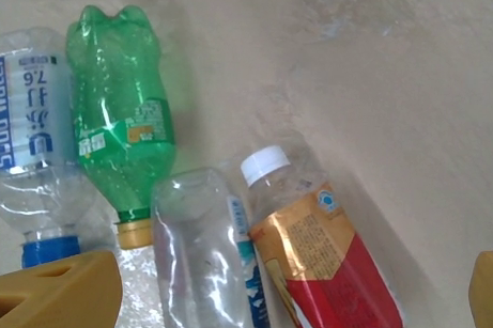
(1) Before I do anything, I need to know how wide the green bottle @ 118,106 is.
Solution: 6.1cm
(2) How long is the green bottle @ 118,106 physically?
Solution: 15.3cm
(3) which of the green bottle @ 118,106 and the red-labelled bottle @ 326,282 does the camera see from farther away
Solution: the green bottle
